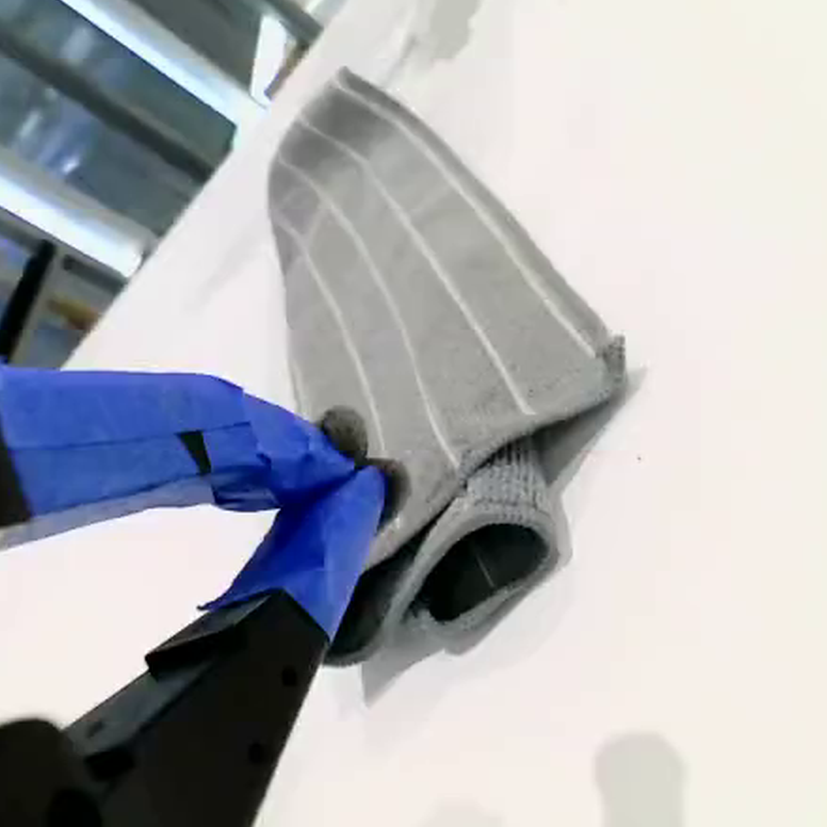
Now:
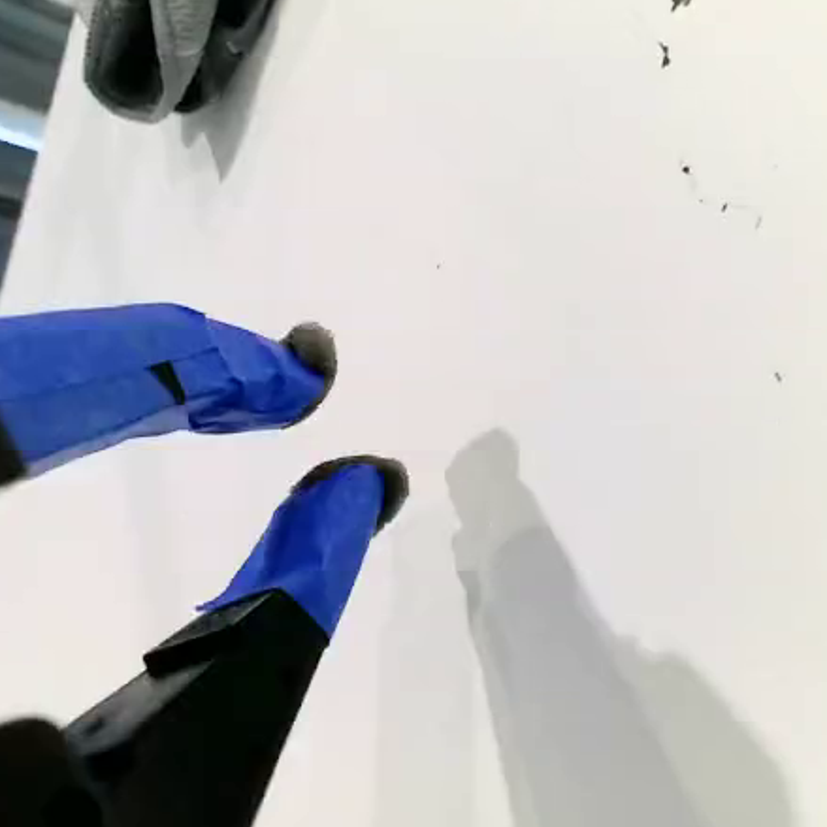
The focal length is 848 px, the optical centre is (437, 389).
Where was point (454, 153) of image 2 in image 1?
[683, 377]
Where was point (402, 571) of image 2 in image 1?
[532, 708]
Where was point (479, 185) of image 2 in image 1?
[700, 416]
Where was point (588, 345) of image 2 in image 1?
[770, 603]
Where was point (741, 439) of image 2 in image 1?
out of view
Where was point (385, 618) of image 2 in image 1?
[504, 741]
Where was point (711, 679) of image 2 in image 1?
out of view
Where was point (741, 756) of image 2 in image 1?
out of view
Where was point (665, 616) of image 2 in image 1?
out of view
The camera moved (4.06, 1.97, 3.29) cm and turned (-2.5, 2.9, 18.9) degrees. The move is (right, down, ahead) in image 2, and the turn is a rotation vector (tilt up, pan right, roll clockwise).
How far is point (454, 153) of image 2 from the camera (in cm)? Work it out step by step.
In image 1: (683, 377)
Lens distortion: small
Corrected for the turn = (683, 377) rotated by (2.5, -2.9, -18.9) degrees = (616, 270)
Shift in x = 616 - 454 = 162 px
Pixels from centre = 616 - 437 = 179 px
Depth = (focal length · move right - pixels from centre · move ahead) / shift = (848 · 4.06 - 179 · 3.29) / 162 = (3442.88 - 588.91) / 162 = 2853.97 / 162 = 17.6 cm
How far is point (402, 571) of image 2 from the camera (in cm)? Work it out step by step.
In image 1: (532, 708)
Lens distortion: small
Corrected for the turn = (532, 708) rotated by (2.5, -2.9, -18.9) degrees = (578, 625)
Shift in x = 578 - 402 = 176 px
Pixels from centre = 578 - 437 = 141 px
Depth = (focal length · move right - pixels from centre · move ahead) / shift = (848 · 4.06 - 141 · 3.29) / 176 = (3442.88 - 463.89) / 176 = 2978.99 / 176 = 16.9 cm
